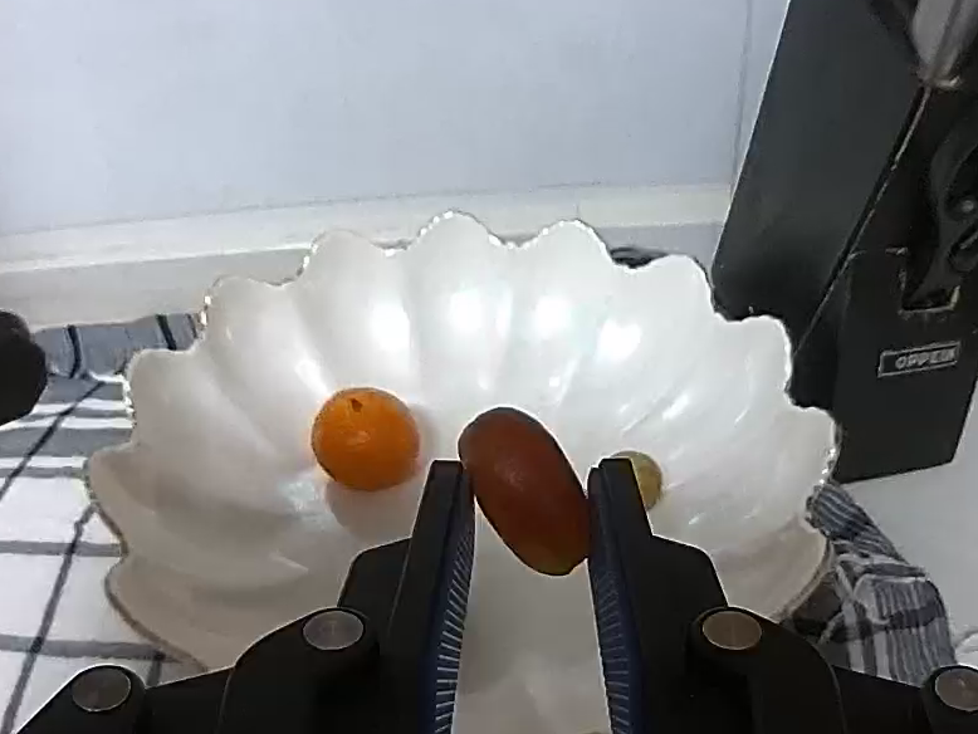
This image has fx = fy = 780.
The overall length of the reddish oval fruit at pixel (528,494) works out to 29mm.
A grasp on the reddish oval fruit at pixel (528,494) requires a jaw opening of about 15mm.
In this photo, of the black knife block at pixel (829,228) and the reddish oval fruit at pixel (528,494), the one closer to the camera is the reddish oval fruit.
